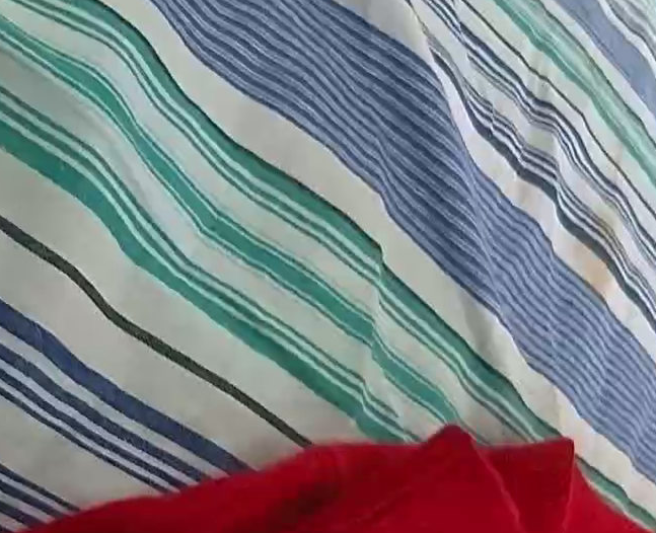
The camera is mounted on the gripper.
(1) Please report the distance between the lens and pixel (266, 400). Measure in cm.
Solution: 14.8
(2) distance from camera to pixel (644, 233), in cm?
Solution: 29.0
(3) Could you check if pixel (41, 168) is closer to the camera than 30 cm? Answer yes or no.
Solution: Yes.
